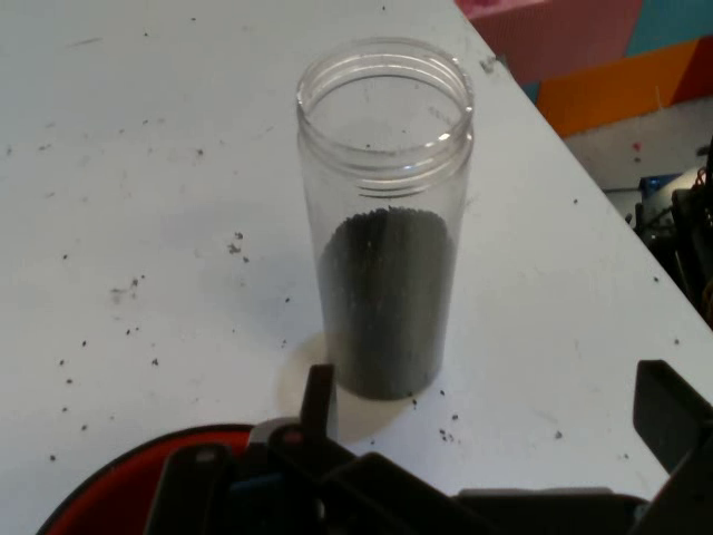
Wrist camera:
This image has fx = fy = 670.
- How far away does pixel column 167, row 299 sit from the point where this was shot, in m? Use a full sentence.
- Pixel column 167, row 299 has a depth from the camera of 0.408 m.
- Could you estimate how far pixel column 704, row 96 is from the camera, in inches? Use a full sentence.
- Pixel column 704, row 96 has a depth from the camera of 50.9 in.
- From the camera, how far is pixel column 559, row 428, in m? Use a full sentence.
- Seen from the camera, pixel column 559, row 428 lies at a depth of 0.348 m.
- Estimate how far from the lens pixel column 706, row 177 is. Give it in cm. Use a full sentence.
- Relative to the camera, pixel column 706, row 177 sits at a depth of 73.3 cm.
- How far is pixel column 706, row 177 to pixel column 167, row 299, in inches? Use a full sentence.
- Taking depth into account, pixel column 706, row 177 and pixel column 167, row 299 are 23.6 in apart.
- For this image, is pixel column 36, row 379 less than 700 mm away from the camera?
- yes
